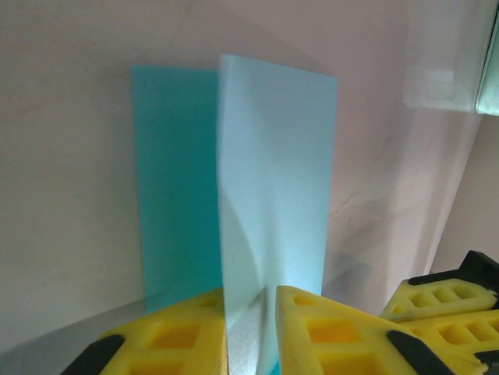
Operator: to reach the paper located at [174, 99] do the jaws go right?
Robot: no
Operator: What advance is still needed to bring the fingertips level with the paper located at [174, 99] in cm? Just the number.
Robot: 1.3
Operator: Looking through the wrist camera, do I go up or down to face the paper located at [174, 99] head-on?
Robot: up
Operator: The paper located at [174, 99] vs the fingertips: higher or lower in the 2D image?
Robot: higher
